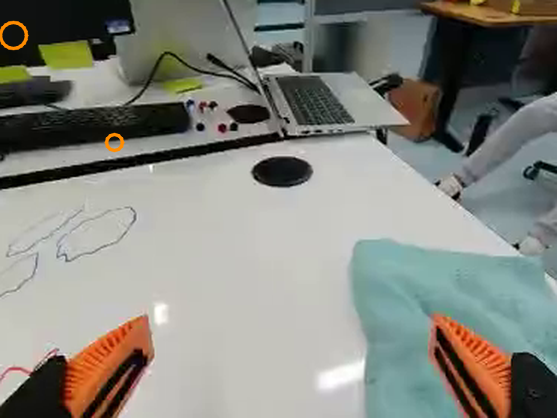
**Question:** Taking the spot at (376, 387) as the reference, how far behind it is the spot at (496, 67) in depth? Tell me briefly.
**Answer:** My estimate is 244.4cm.

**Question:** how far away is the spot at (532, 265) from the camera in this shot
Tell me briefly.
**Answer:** It's about 33.8cm away.

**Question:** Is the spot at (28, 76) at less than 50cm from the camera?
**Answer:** no

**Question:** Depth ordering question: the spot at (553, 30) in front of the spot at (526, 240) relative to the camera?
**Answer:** no

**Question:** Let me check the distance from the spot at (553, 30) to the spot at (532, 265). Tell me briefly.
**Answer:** Around 321.9cm.

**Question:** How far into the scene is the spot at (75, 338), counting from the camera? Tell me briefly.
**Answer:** Estimated at 30.5cm.

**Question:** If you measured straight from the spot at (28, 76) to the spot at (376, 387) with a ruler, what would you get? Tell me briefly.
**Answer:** Best guess: 73.6cm.

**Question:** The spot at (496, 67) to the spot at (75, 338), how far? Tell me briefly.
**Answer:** It comes to 320.5cm.

